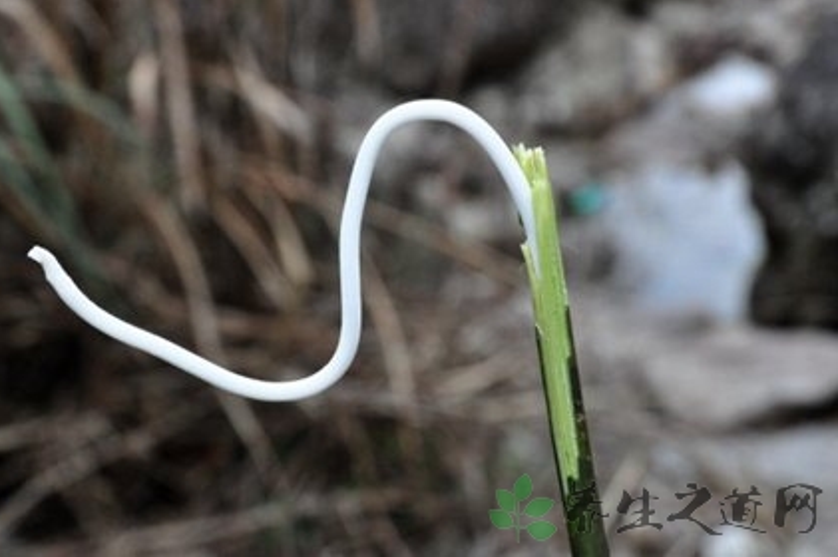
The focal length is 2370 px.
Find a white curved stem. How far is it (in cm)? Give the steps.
Position in the image: (347, 259)
Opposite edges: (144, 351), (510, 152)
Size in the image = √((510 − 144)² + (351 − 152)²) = 417 px
Physical size ≈ 4.9 cm
Distance from the camera = focal length × physical size ÷ size in the image = 2370 × 4.9 ÷ 417 = 27.8 cm
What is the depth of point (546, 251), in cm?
27.7
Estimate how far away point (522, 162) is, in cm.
28.3
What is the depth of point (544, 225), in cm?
27.7
